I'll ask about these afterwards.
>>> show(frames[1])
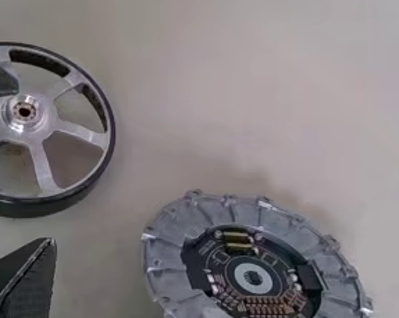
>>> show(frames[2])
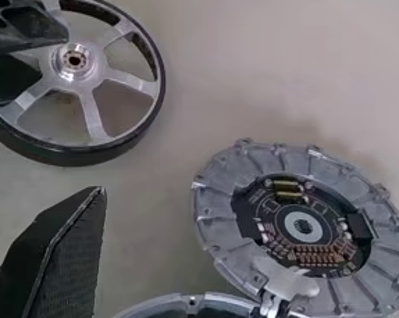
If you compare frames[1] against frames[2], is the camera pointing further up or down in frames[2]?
down
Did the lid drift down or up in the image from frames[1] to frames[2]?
up
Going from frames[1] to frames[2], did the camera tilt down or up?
down
